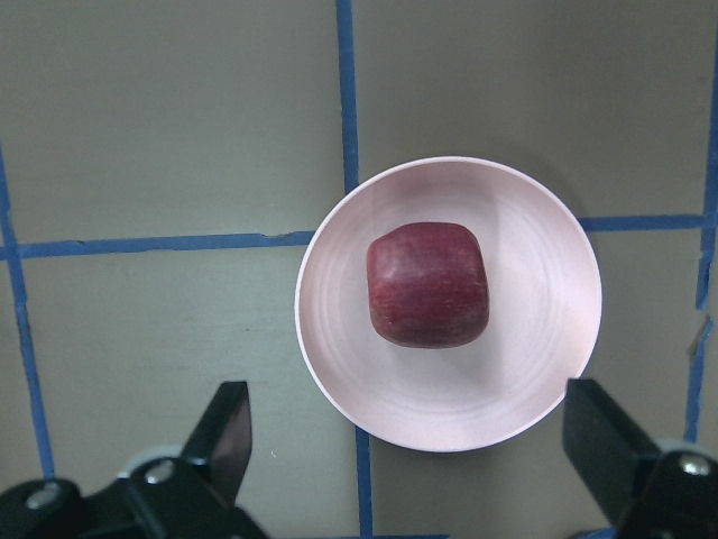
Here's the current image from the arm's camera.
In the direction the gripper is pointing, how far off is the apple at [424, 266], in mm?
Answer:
128 mm
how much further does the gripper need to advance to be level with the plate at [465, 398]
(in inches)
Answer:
7.8 in
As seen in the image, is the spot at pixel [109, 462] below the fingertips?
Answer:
Yes
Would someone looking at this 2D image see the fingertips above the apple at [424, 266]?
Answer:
No
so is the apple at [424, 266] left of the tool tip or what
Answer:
No
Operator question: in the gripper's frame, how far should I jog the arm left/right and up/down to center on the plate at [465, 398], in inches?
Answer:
Right by 2.1 in and down by 3.8 in
